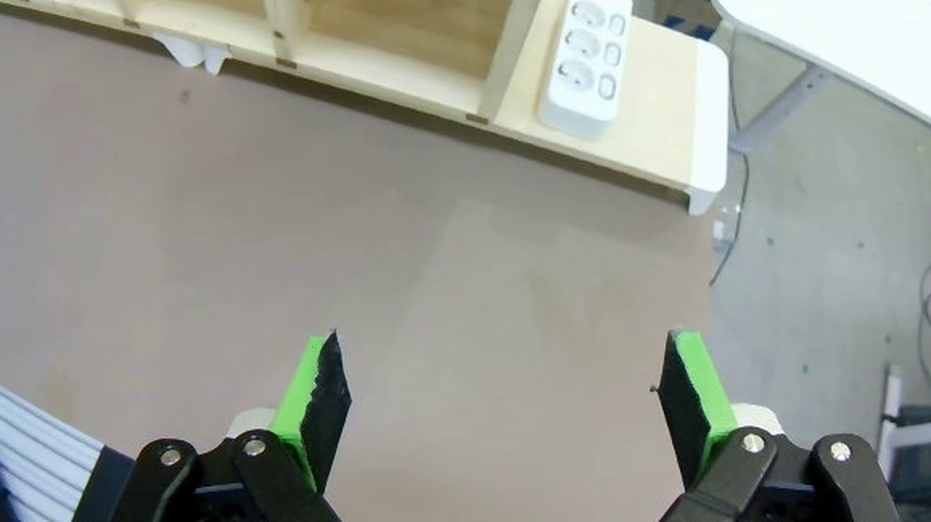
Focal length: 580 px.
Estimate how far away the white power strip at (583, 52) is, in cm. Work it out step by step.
Real span ~ 6.9 cm
Edges: (557, 46), (624, 63)
Apparent span = sqrt((624 - 557)**2 + (63 - 46)**2) = 69 px
Depth = focal length * real span / apparent span = 580 * 6.9 / 69 = 58.0 cm
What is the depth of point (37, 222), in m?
0.469
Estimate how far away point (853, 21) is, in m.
0.846
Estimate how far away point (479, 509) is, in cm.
45.8
